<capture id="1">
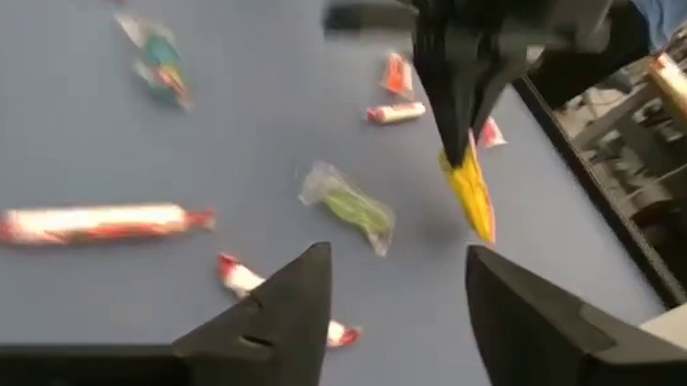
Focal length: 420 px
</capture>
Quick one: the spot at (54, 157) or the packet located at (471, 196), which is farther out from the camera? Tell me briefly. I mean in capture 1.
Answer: It would be the packet located at (471, 196).
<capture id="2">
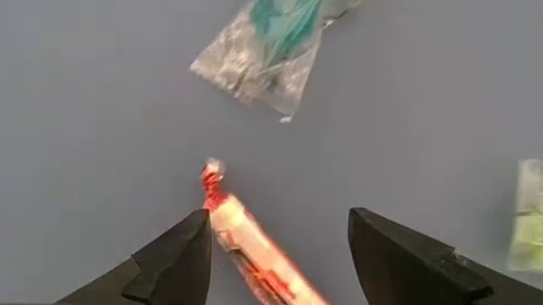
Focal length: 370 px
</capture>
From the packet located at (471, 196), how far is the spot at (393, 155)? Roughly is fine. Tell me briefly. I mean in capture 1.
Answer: Best guess: 8 cm.
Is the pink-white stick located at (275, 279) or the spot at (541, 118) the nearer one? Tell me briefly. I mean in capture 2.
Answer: The pink-white stick located at (275, 279).
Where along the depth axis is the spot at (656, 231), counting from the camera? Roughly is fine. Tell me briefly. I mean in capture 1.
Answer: Estimated at 204 cm.
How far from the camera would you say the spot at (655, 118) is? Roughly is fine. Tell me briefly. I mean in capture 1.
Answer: 230 cm or so.
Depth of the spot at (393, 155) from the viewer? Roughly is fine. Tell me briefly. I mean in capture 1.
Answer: Maybe 34 cm.
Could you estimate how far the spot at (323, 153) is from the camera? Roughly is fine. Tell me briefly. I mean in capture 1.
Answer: Somewhere near 29 cm.
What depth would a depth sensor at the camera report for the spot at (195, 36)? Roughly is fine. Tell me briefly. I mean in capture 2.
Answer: It's about 12 cm away.
